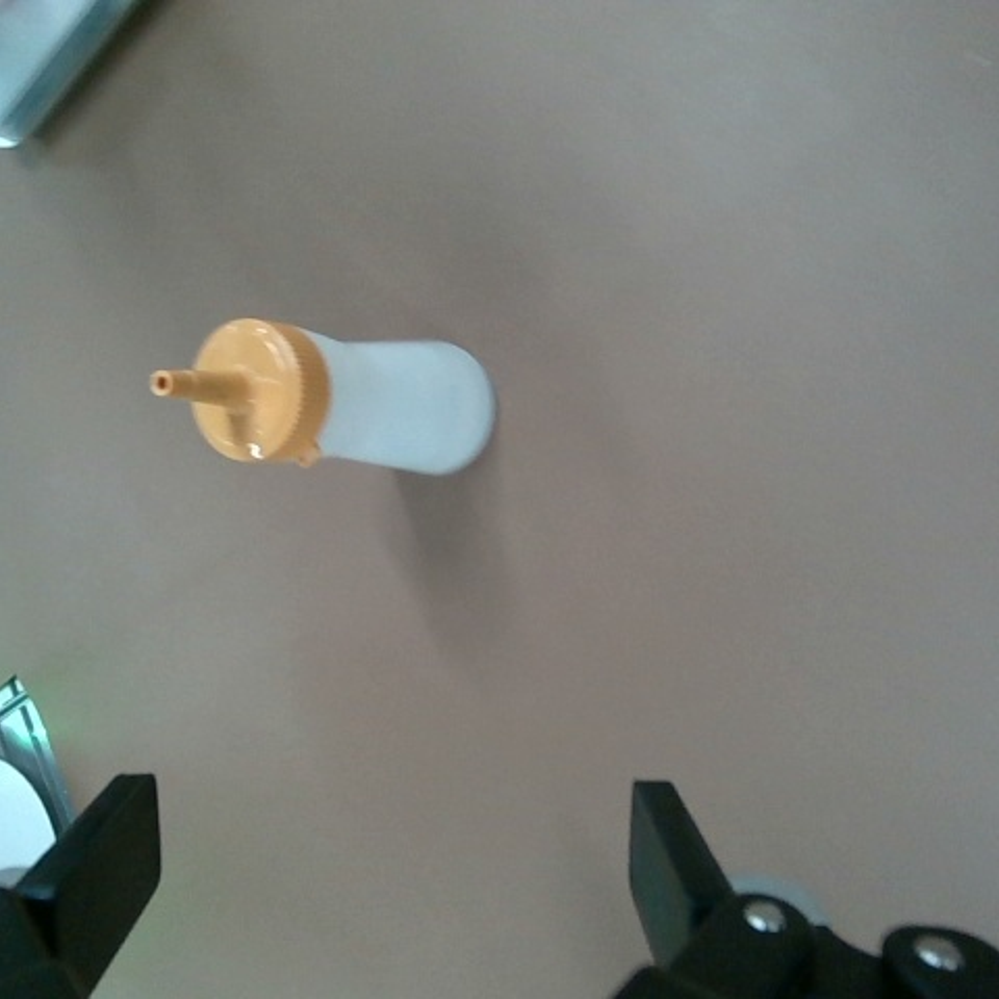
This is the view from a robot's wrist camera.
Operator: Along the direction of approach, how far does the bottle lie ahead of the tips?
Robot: 5.4 in.
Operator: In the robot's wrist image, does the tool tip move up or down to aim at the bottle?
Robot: Up.
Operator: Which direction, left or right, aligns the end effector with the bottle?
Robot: Left.
